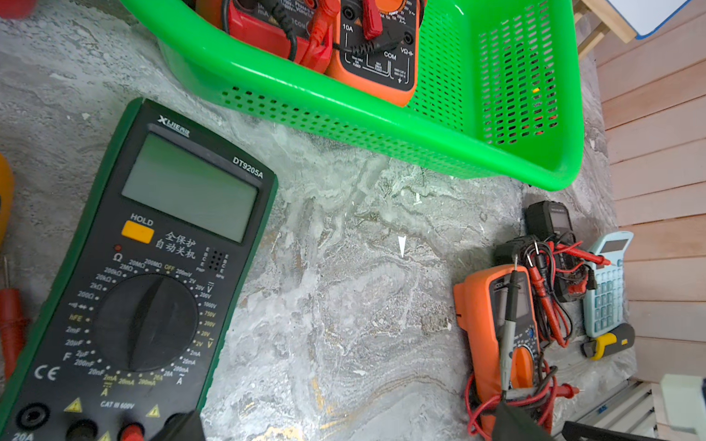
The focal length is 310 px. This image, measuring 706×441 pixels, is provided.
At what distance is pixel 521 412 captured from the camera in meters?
0.083

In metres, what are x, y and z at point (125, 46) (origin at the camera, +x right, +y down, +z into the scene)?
(-0.136, -0.096, 0.191)

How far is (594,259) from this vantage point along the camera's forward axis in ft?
1.253

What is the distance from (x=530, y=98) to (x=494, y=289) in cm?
18.7

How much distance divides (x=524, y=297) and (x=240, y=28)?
315 mm

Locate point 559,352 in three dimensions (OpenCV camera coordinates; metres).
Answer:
(0.275, 0.166, 0.407)

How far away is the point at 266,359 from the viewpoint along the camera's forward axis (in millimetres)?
201

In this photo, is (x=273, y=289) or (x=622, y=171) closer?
(x=273, y=289)

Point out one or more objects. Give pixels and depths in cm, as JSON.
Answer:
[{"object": "green multimeter", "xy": [138, 298], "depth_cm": 14.4}]

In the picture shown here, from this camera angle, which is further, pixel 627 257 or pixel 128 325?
pixel 627 257

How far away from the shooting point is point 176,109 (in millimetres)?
200

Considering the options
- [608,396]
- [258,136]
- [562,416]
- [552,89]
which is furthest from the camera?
[608,396]

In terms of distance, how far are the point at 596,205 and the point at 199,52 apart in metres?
0.638

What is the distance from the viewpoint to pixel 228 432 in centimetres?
18.1

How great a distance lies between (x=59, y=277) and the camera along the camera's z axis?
5.17 inches

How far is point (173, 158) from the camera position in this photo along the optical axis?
167 millimetres

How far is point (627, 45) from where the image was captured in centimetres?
63.2

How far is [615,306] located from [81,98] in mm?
667
